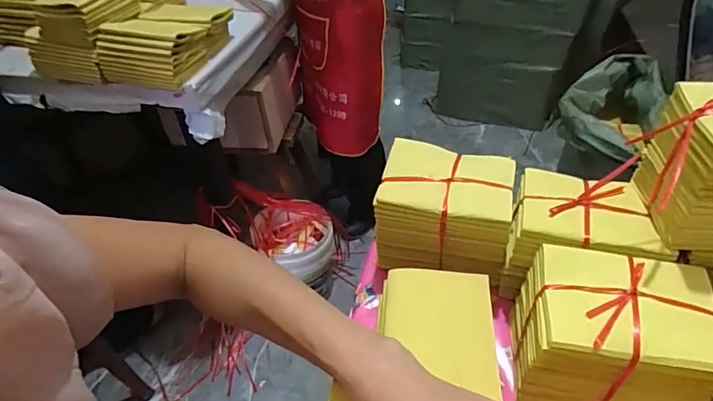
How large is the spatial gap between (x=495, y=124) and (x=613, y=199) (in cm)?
167.5

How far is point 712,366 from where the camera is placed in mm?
375

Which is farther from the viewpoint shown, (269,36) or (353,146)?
(353,146)

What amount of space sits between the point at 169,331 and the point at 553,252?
4.275 feet

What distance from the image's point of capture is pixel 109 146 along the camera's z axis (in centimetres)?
132.0

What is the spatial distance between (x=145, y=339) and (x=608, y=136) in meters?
1.470

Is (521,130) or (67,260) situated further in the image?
(521,130)

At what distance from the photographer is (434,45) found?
2306 mm

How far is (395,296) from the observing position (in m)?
0.544

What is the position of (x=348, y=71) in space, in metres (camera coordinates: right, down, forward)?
(-0.023, -0.369, 1.322)

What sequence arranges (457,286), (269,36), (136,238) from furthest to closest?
(269,36), (457,286), (136,238)

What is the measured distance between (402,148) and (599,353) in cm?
33.0

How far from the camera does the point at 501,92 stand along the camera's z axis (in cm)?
204.4

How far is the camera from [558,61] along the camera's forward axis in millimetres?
1790

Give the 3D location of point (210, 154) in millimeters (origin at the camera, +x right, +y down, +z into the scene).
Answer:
(-435, -136, 1382)

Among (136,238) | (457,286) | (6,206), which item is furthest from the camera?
(457,286)

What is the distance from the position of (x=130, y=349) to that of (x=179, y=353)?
0.154 meters

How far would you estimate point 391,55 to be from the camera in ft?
8.813

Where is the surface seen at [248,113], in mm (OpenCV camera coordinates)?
(-294, -238, 1264)

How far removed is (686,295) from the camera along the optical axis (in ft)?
1.409

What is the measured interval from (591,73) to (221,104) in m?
1.154

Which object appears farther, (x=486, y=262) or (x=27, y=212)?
(x=486, y=262)

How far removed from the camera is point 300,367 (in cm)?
130.0
